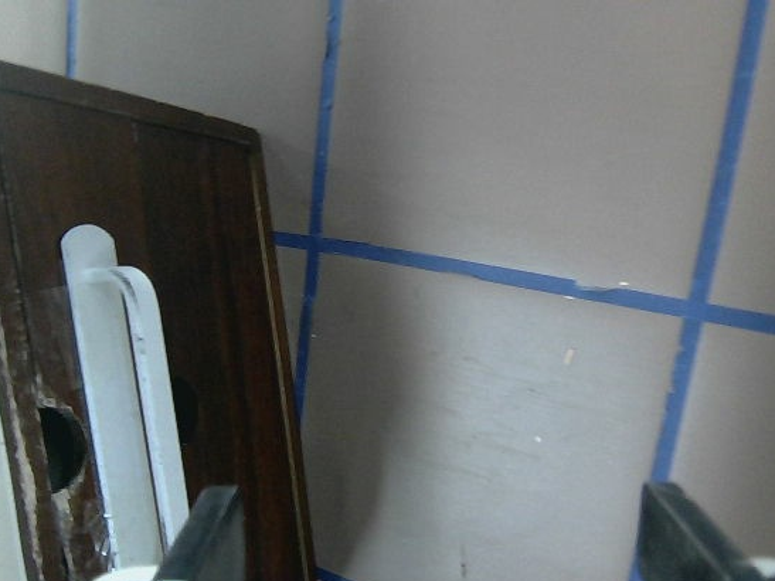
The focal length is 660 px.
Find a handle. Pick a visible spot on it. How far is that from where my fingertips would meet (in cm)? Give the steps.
Where the fingertips would meet: pixel (438, 498), depth ≈ 15.9 cm
Handle: pixel (122, 367), depth ≈ 31.3 cm
Ahead = object depth - fingertip depth = 31.3 - 15.9 = 15.4 cm
Right of the fingertips ≈ -13.8 cm
Down from the fingertips ≈ -2.4 cm
Straight-line distance = √(ahead² + right² + down²) = √(15.4² + (-13.8)² + (-2.4)²) = 20.8 cm
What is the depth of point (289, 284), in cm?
45.4
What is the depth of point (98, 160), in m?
0.327
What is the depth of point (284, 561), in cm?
44.4
